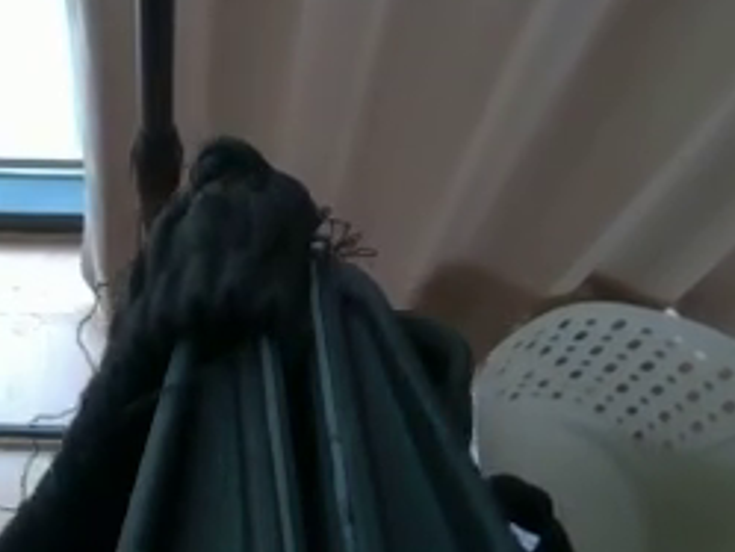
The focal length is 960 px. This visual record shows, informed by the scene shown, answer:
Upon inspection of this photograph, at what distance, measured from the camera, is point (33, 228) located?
136.6cm

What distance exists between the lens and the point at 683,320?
1.202 meters

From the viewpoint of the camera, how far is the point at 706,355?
3.783 ft

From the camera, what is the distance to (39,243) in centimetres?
136.2
